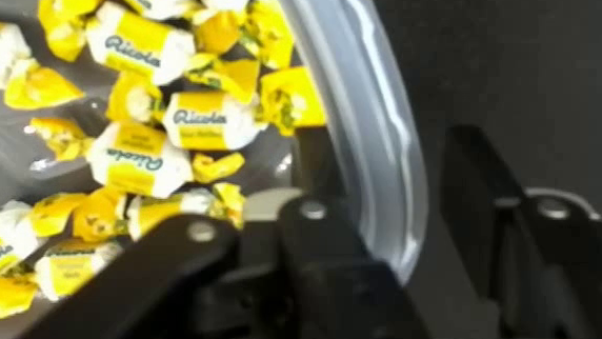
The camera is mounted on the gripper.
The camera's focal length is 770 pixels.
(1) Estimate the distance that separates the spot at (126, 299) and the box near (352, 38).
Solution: 7.4 cm
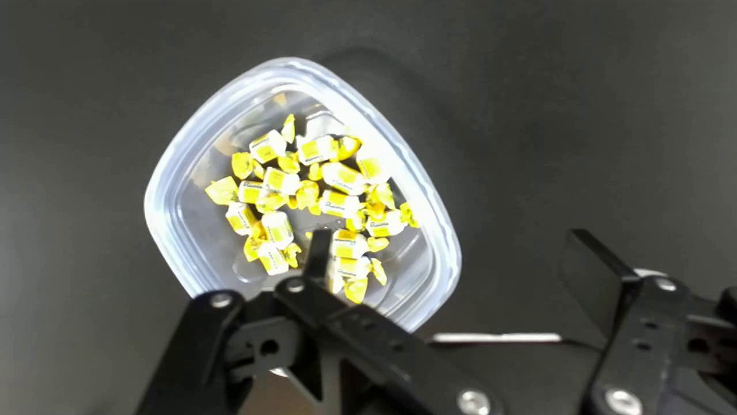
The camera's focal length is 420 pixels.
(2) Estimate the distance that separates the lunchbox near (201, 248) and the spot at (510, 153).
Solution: 21.4 cm
